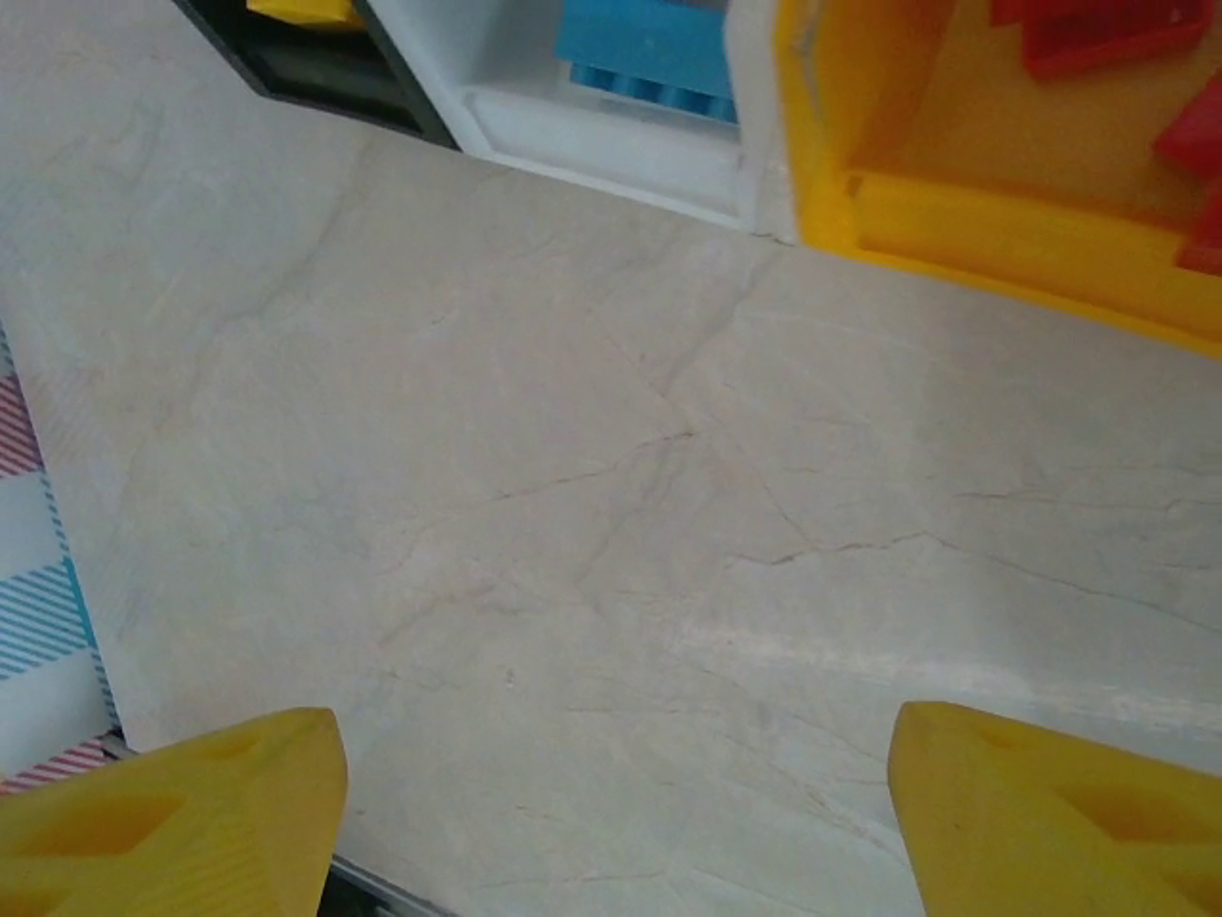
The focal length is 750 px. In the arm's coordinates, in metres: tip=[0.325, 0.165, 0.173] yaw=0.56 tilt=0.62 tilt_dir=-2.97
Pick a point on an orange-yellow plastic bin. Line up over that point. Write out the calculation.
Orange-yellow plastic bin: pixel (1051, 161)
Where the gripper would land: (911, 471)
Error right in the image: about 0.028 m
Error up in the image: about 0.083 m
Image right, in the arm's axes = (cos(yaw), sin(yaw)) = (cos(0.56), sin(0.56)) = (0.847, 0.531)
Image up, in the arm's axes = (-sin(yaw), cos(yaw)) = (-0.531, 0.847)
Move = error right * image right + error up * image up = 0.028 * (0.847, 0.531) + 0.083 * (-0.531, 0.847) = (-0.020, 0.085) m
Target = tip + move = (0.325, 0.165) + (-0.020, 0.085) = (0.305, 0.250) m
Length of the move = sqrt((-0.020)^2 + 0.085^2) = 0.087 m
Lined up already (within 0.02 m)? 0.087 >= 0.02, so no
